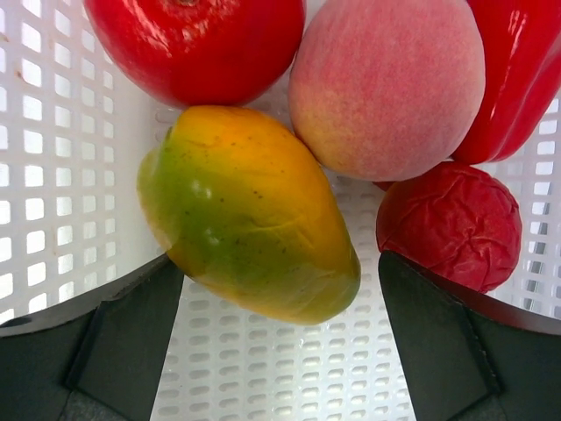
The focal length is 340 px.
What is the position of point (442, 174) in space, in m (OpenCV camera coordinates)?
(0.069, -0.017, 0.149)

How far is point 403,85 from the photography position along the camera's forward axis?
4.37 inches

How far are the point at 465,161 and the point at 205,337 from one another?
159 millimetres

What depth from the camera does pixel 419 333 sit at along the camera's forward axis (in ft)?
0.350

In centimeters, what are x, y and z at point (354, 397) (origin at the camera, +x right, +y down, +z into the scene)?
(4.4, 11.4, 21.2)

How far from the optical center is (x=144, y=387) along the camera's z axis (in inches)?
4.23

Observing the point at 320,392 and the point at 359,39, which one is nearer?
the point at 359,39

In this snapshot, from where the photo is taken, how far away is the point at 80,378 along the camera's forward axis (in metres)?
0.074

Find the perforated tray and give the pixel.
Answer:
[53,158]

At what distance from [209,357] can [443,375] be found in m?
0.131

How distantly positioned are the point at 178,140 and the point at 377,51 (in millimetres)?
70

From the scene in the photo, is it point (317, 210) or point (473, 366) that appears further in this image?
point (317, 210)

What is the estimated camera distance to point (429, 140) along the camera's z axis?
4.70 inches

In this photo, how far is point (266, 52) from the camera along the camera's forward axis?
11.5cm

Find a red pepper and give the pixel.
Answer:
(521, 69)

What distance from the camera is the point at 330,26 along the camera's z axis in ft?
0.383

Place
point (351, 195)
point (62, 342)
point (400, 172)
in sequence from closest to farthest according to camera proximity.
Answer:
point (62, 342) < point (400, 172) < point (351, 195)

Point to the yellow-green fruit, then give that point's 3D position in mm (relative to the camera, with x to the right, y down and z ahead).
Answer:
(250, 224), at (-10, 3, 101)

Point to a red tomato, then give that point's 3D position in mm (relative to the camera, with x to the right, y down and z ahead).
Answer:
(197,44), at (-27, -52, 105)

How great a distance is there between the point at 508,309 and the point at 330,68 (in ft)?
0.291

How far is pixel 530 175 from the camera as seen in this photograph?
19.4 cm

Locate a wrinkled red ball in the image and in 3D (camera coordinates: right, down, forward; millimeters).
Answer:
[450,224], at (69, 4, 142)
